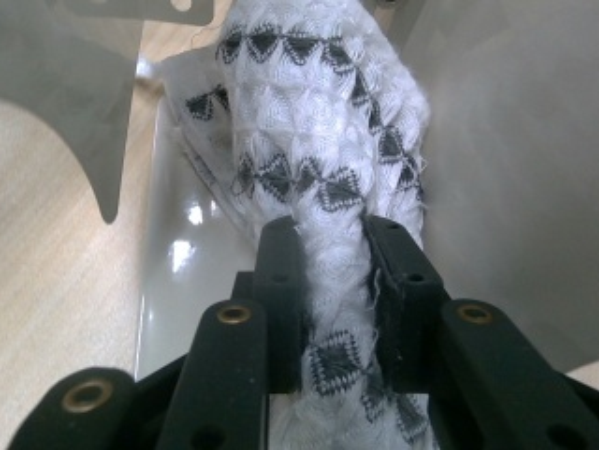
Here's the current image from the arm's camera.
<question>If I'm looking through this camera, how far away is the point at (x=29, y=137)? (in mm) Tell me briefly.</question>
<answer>The estimated depth of the point at (x=29, y=137) from the camera is 130mm.</answer>
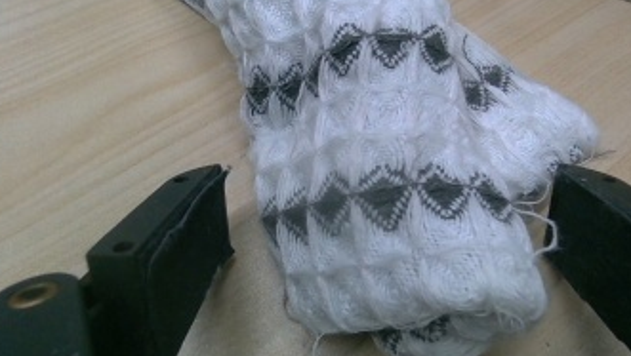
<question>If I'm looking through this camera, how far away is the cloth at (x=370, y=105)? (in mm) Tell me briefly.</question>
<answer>The estimated depth of the cloth at (x=370, y=105) from the camera is 82mm.</answer>
